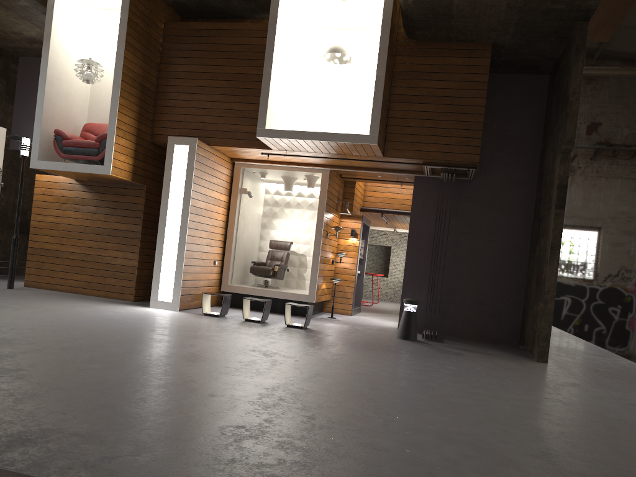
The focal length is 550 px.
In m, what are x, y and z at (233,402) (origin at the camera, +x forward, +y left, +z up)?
(4.20, 0.65, -1.04)

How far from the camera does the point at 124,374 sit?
4.68 metres

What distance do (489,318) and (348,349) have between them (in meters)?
4.04

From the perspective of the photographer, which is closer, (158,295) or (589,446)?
(589,446)

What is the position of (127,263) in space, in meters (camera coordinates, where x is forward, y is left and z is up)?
(10.52, 3.65, 0.06)

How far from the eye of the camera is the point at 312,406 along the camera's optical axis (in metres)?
4.33

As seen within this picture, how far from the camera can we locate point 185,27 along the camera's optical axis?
33.9 feet

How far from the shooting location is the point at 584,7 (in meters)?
7.66

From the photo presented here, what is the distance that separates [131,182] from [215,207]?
5.25 feet

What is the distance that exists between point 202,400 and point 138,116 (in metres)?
7.29

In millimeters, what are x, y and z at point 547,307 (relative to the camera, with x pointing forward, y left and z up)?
(8301, -3463, -621)

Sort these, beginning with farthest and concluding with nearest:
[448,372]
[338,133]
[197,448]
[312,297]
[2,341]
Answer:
[312,297] → [338,133] → [448,372] → [2,341] → [197,448]

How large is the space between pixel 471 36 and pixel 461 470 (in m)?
7.74

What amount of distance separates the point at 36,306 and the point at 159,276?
83.0 inches

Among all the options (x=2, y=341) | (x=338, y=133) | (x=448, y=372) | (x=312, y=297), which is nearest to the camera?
(x=2, y=341)

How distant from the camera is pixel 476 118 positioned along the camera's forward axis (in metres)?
9.15

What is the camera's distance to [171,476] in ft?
8.91

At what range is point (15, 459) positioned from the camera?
2716 millimetres

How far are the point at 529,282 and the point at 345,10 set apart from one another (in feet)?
19.2

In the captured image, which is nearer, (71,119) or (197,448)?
(197,448)

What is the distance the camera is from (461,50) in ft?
30.3

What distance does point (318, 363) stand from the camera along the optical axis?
6.20m

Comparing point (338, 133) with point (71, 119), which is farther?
point (71, 119)
